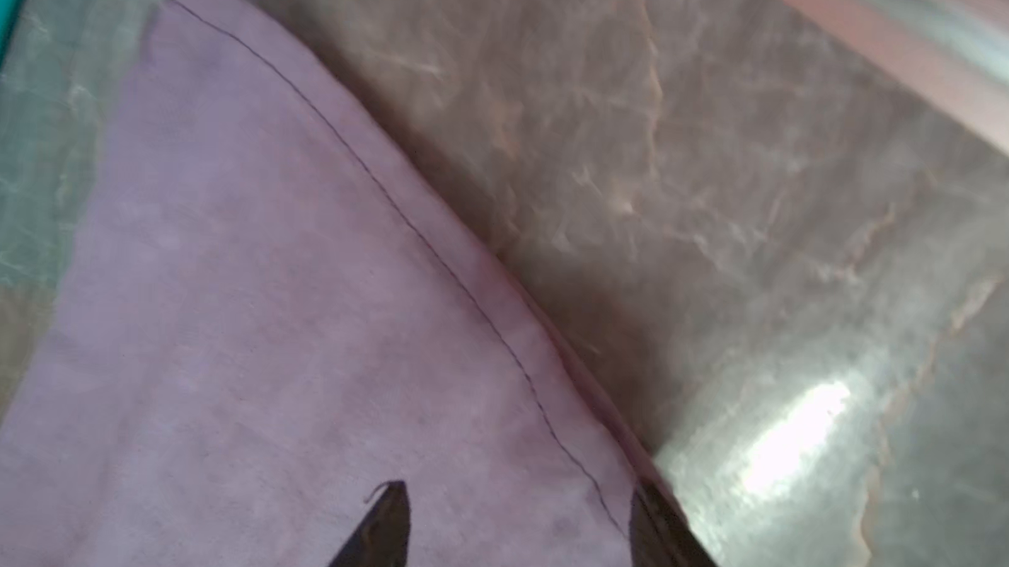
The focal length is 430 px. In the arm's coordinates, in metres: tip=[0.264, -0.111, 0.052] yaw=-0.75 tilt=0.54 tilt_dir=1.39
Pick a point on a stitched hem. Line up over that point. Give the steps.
Stitched hem: at (440, 254)
Where the gripper would land: (552, 446)
Gap right in the picture ~ -0.037 m
Gap up in the picture ~ 0.054 m
Picture right, in the arm's axes = (cos(yaw), sin(yaw)) = (cos(-0.75), sin(-0.75)) = (0.732, -0.682)
Picture up, in the arm's axes = (-sin(yaw), cos(yaw)) = (0.682, 0.732)
Move = gap right * picture right + gap up * picture up = -0.037 * (0.732, -0.682) + 0.054 * (0.682, 0.732) = (0.010, 0.065) m
Target = tip + move = (0.264, -0.111) + (0.010, 0.065) = (0.274, -0.046) m
Length of the move = sqrt(0.010**2 + 0.065**2) = 0.066 m
Lined up before the move (within 0.02 m)? 0.066 >= 0.02, so no
